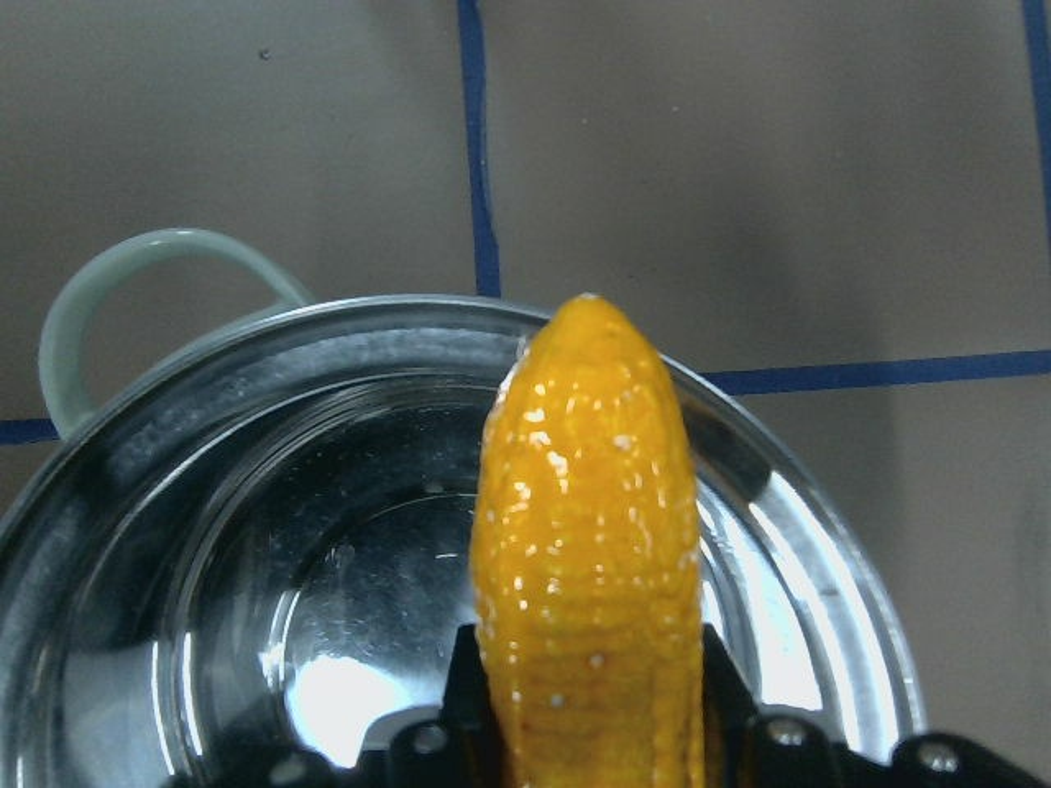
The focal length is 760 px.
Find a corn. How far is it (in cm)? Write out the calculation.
Pixel: (585, 573)
Opposite edges: (471, 546), (696, 540)
Size in the image = √((696 - 471)² + (546 - 540)²) = 225 px
True size ≈ 3.7 cm
Depth = focal length × true size / size in the image = 760 × 3.7 / 225 = 12.5 cm
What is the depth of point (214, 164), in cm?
31.4
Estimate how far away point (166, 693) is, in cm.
23.6
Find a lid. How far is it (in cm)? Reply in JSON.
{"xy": [235, 558], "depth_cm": 24.7}
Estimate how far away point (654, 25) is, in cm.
31.5
